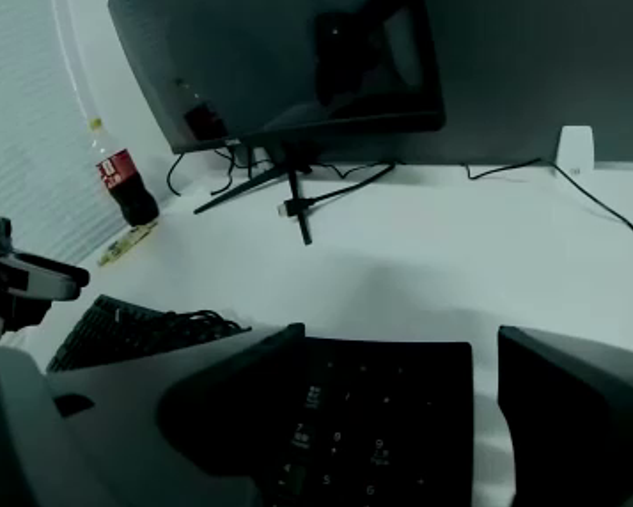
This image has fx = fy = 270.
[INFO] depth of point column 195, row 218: 507 millimeters
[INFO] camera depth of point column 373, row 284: 219 millimeters
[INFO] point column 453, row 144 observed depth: 286 millimeters
